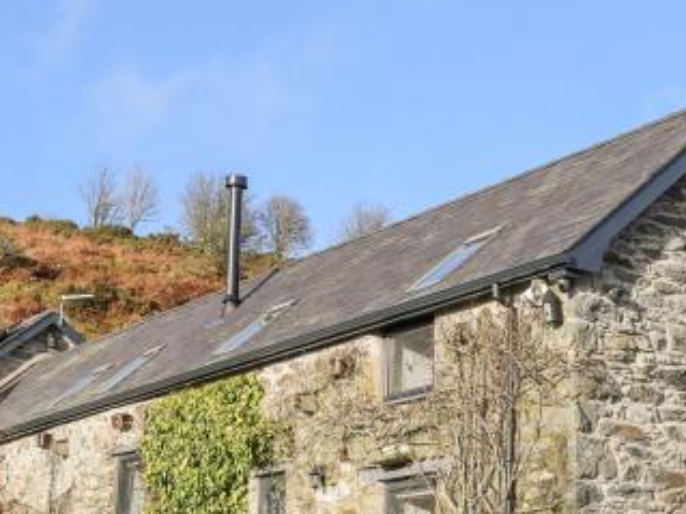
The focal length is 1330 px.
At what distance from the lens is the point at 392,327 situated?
50.0 feet

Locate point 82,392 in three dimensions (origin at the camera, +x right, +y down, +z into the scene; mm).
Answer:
(-4288, 2256, 22465)

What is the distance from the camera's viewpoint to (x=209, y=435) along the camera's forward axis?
17544 millimetres

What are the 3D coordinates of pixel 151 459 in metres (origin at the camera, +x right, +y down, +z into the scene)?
(-2.64, 2.82, 18.70)

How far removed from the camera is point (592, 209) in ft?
45.5

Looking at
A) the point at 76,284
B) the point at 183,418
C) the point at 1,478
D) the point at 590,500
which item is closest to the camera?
the point at 590,500

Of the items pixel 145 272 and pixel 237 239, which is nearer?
pixel 237 239

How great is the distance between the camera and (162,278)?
5307cm

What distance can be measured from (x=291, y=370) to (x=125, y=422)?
4.05m

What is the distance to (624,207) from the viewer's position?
1329cm

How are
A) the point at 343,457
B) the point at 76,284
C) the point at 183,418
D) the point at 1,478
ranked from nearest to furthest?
the point at 343,457 < the point at 183,418 < the point at 1,478 < the point at 76,284

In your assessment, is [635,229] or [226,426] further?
[226,426]

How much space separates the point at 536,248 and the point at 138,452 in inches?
318

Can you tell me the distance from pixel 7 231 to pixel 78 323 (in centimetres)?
1446

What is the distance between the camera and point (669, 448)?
43.6ft

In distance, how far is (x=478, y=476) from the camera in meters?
13.4

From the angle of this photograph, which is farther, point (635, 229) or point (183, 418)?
point (183, 418)

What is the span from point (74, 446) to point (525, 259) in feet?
33.8

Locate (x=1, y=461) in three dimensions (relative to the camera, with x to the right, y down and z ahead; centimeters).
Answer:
(-602, 363, 2408)

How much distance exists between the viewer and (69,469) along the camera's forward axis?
21.2m

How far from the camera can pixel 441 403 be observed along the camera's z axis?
553 inches

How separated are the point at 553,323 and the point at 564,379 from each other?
565 mm

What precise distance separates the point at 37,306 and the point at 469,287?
3706 cm
